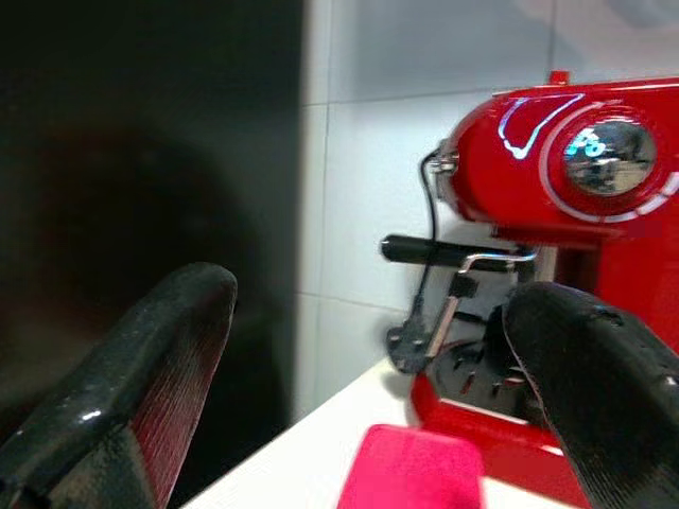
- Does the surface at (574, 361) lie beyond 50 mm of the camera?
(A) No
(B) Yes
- B
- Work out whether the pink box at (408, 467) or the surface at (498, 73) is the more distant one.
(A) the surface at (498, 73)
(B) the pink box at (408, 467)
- A
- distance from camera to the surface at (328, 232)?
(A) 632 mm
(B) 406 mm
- A
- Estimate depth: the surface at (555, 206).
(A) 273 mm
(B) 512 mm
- A
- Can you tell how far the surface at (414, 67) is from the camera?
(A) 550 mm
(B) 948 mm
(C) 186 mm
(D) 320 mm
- A
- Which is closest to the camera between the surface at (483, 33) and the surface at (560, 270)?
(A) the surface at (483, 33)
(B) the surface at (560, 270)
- B
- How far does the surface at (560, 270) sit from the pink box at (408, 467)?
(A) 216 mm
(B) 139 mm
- A
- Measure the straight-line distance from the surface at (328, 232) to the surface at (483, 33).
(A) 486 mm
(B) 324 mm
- B
